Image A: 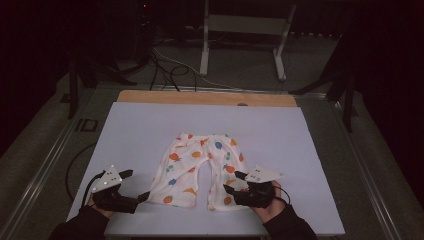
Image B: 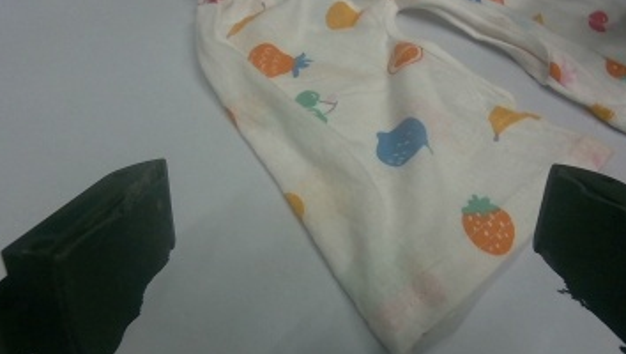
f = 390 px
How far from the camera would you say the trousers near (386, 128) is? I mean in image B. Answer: 20.1 centimeters
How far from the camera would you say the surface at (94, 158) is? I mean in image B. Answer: 18.2 centimeters
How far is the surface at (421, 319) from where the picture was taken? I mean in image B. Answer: 14.3 centimeters
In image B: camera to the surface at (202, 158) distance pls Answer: 18.6 centimeters
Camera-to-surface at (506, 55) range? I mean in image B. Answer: 25.9 centimeters
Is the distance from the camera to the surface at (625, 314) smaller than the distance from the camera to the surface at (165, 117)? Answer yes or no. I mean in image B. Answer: yes
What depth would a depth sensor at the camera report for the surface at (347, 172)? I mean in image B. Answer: 18.1 centimeters
